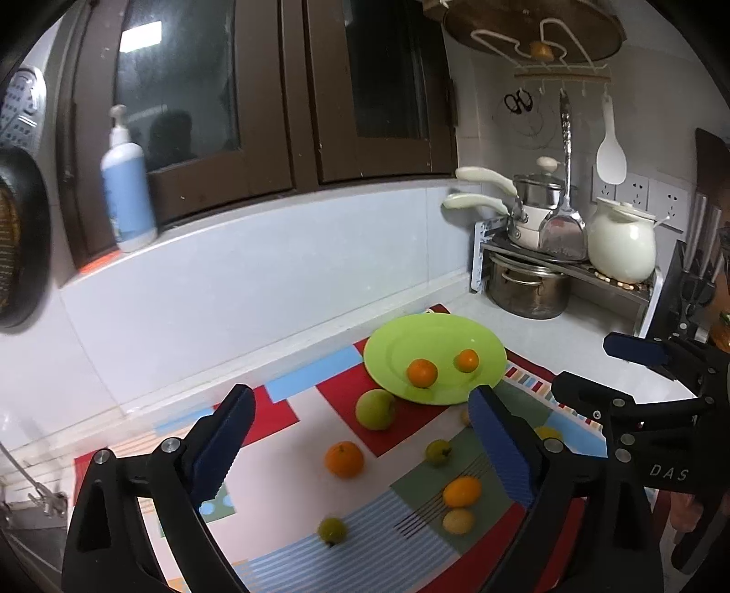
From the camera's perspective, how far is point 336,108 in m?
0.375

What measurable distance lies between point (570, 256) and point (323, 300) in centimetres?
44.3

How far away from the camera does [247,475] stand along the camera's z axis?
0.263 meters

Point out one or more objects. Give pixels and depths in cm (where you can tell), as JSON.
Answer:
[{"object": "green apple", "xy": [374, 409], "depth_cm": 30.2}, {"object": "pump bottle", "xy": [127, 195]}, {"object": "green plate", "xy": [437, 332], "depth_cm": 47.2}, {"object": "patterned mat", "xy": [292, 456], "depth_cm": 29.1}]

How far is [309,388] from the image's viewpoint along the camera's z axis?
0.393 meters

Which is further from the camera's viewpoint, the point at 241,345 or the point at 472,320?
the point at 472,320

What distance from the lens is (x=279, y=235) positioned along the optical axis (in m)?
0.347

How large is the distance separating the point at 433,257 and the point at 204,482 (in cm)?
53.2

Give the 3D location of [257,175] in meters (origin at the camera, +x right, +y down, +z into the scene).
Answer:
(-0.154, -0.197, 0.357)

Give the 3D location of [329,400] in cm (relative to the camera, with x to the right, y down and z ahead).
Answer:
(-4.5, 12.5, 37.0)

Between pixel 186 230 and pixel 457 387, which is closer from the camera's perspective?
pixel 186 230

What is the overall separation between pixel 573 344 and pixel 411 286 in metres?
0.337

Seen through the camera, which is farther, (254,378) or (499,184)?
(499,184)

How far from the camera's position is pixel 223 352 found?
0.356 m

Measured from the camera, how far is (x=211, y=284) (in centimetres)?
31.6

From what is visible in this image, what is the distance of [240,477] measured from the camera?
26.0 cm

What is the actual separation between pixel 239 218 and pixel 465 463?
391 mm

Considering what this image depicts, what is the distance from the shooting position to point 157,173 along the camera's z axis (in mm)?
271
